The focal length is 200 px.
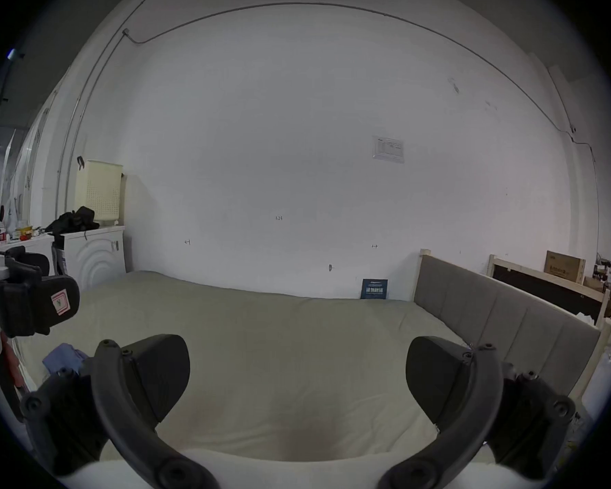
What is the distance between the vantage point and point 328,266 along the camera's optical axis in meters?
1.186

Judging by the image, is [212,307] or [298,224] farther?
[298,224]

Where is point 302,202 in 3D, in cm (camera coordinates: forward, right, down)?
(114.1, -1.6, -24.9)

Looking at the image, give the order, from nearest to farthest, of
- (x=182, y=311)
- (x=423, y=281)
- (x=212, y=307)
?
(x=182, y=311)
(x=212, y=307)
(x=423, y=281)

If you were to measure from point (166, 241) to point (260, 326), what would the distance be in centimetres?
98.0

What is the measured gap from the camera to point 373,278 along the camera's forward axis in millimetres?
1195

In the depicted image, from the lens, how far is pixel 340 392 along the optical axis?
0.442 metres

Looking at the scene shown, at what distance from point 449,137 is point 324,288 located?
1467mm

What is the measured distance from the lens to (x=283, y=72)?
1022 millimetres

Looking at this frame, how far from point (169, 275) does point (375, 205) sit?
151.5cm

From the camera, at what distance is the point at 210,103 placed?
1051 millimetres

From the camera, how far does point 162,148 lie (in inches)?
42.97

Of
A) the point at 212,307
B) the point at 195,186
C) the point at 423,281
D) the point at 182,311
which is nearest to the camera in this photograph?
the point at 182,311

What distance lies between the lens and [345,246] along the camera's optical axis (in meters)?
1.172

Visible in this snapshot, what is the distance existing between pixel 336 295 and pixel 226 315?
68.3 cm

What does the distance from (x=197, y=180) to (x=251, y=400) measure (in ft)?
4.110

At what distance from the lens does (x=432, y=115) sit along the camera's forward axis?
1.049 metres

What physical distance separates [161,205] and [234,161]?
64.7 centimetres

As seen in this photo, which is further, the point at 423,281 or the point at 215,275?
the point at 215,275

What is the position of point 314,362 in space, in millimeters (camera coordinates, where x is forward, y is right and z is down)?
(571, 32, 389)

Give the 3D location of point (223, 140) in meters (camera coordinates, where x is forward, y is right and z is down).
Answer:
(1.092, -0.534, -0.686)

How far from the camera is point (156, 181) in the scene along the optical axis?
112.4cm
